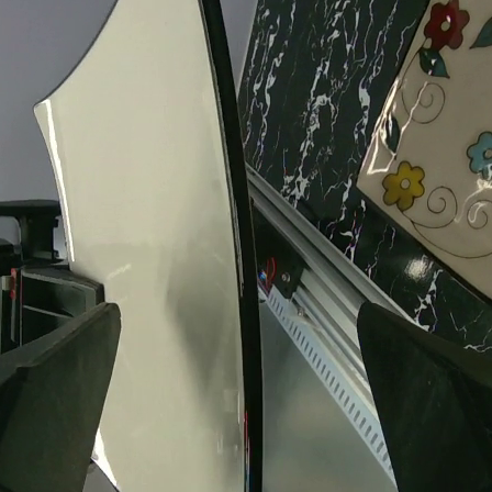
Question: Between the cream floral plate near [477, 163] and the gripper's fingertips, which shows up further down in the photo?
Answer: The gripper's fingertips are further down in the photo.

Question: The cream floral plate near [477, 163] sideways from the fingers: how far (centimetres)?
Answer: 19.2 centimetres to the right, approximately.

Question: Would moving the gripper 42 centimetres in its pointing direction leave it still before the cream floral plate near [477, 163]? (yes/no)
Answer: no

